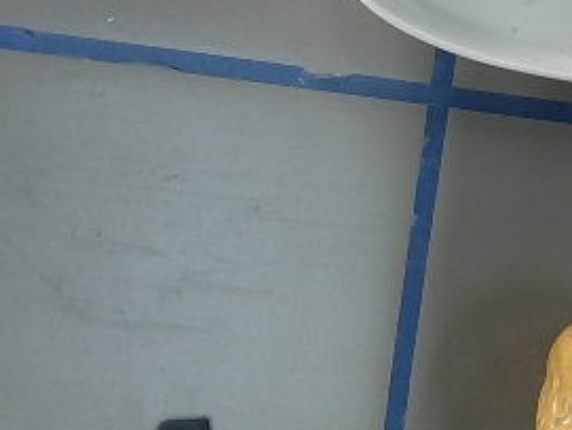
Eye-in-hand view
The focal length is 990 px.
**I'd like the distance from the camera to point (1,344). (Unit: inches) Number only.**
19.6

**i need the depth for point (530,395)
(Unit: inches) Number only.**
18.5

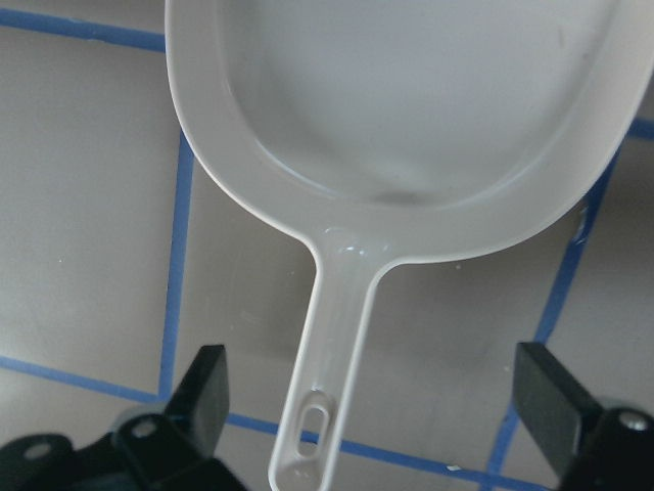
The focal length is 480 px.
**I'd like the distance from the camera to point (271,95). (Unit: inches) Number only.**
10.1

**i need the depth for point (196,85)
(Unit: inches) Number only.**
9.6

